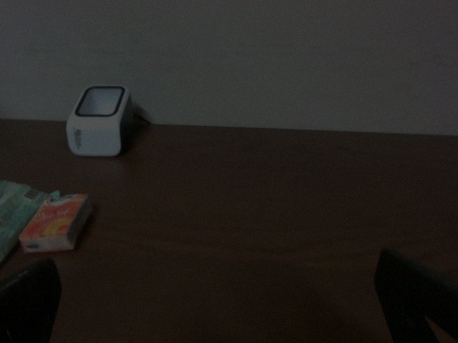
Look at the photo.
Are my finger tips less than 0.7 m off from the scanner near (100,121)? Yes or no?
yes
